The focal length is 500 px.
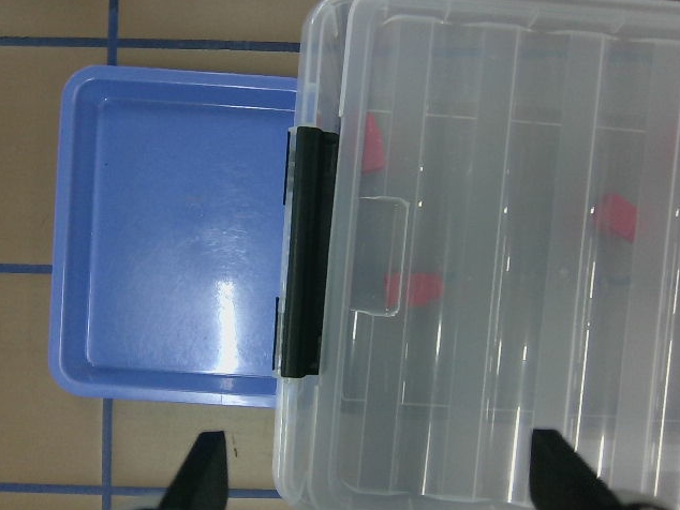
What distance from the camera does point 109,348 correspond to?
20.65 inches

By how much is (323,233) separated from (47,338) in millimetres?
358

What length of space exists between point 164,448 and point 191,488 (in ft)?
1.533

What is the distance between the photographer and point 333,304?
36.0 cm

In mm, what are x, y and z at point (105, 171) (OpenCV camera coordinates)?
(-246, -87, 522)

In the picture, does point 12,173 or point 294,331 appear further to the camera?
point 12,173

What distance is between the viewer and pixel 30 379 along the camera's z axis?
0.527m

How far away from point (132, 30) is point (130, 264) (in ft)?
0.807

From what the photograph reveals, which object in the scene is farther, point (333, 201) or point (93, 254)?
point (93, 254)

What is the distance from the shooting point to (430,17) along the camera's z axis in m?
0.352

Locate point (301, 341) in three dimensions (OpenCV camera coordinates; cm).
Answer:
(-2.7, 6.1, 35.1)

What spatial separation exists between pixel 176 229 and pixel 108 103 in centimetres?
15.0

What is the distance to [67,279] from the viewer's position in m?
0.502

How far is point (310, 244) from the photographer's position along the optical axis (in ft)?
1.155

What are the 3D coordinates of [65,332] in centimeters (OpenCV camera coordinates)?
(-27.8, 7.9, 50.5)

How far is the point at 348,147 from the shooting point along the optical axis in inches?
14.18

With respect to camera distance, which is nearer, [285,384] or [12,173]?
[285,384]

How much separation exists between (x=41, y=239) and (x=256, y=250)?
8.98 inches

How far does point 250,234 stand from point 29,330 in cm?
25.5

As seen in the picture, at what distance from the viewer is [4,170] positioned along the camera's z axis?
0.525 m

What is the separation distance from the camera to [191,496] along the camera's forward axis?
0.111 m
